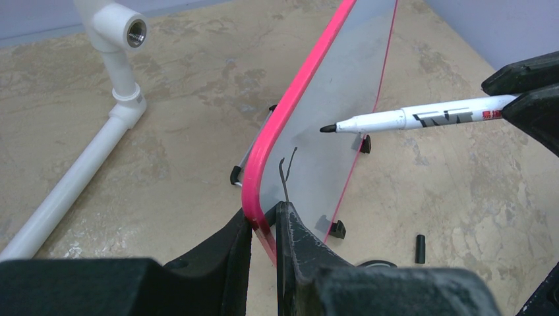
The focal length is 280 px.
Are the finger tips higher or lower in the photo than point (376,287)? Higher
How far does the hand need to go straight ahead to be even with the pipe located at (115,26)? Around 18.4 centimeters
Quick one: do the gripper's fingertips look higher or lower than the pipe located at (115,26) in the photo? Lower
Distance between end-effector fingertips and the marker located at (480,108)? Around 10.6 centimeters
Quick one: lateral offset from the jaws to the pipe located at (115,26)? 14.6 centimeters left
